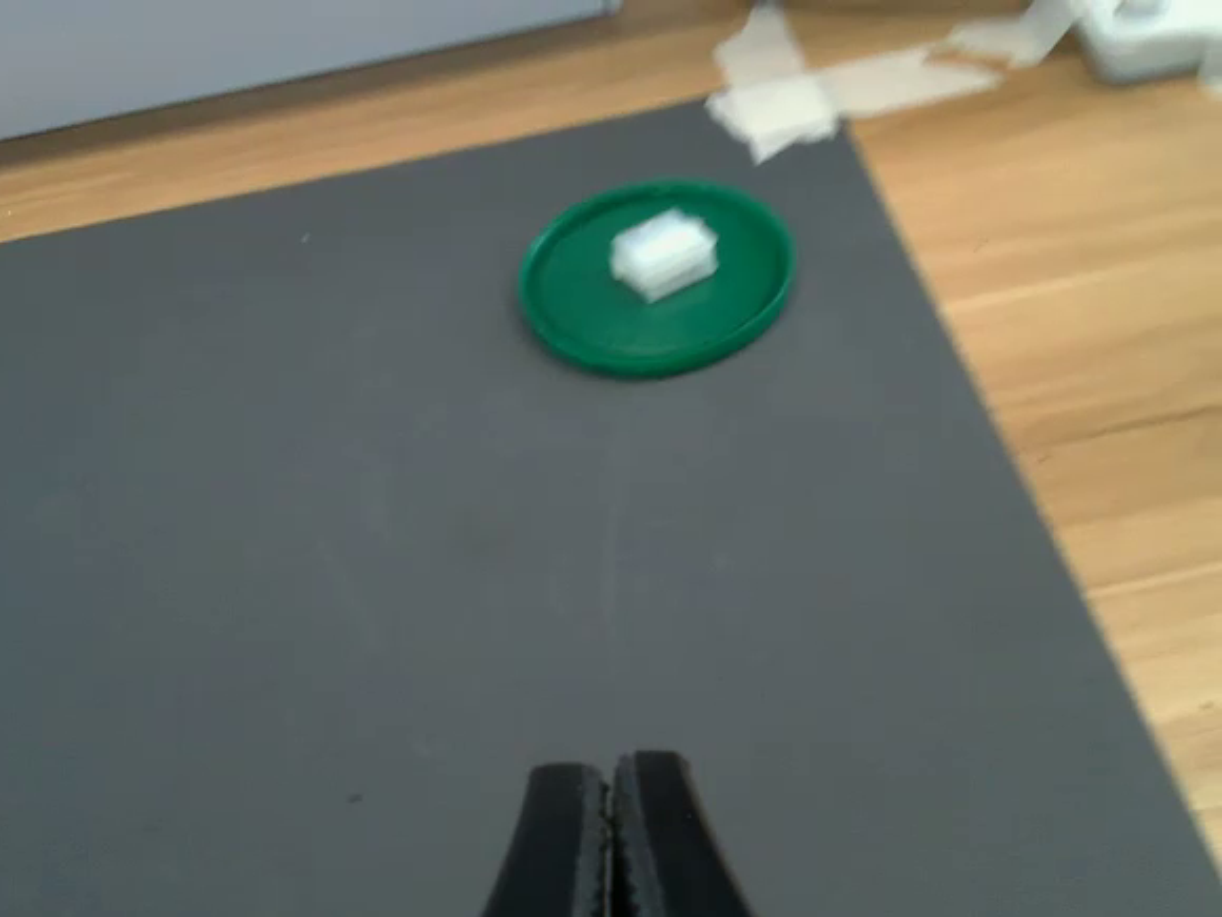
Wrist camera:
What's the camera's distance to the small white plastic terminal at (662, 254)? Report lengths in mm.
411
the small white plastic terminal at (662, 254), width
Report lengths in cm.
3.4
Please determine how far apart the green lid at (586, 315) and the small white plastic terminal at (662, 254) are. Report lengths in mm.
32
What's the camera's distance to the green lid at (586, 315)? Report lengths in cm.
40.8
